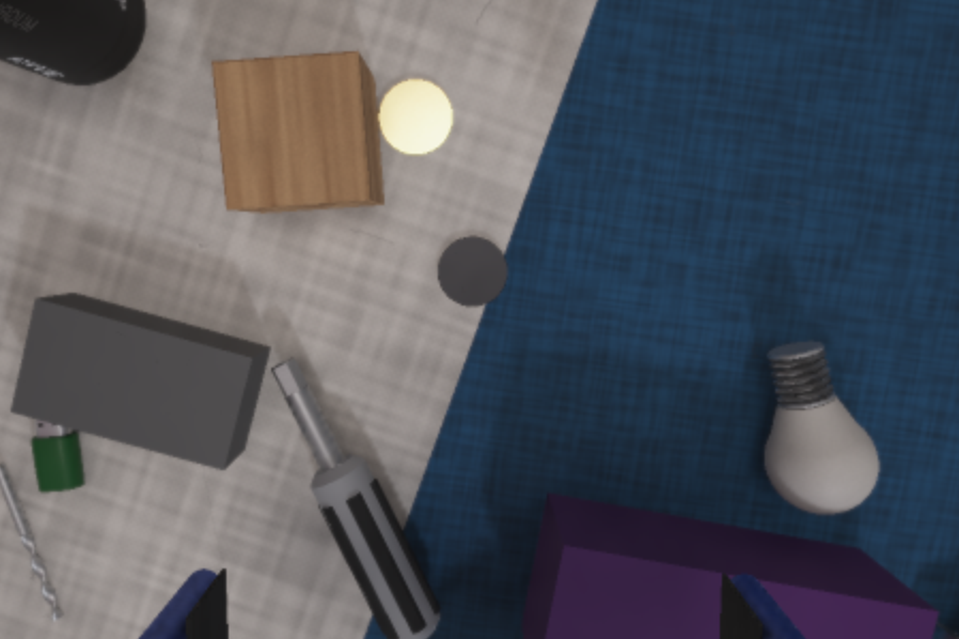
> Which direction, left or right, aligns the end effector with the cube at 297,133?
left
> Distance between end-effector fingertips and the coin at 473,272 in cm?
roughly 11.8 cm
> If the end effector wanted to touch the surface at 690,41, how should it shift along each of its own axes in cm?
right 6.9 cm, up 14.0 cm, forward 10.2 cm
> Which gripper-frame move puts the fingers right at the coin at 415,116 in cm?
left 1.8 cm, up 11.6 cm, forward 9.7 cm
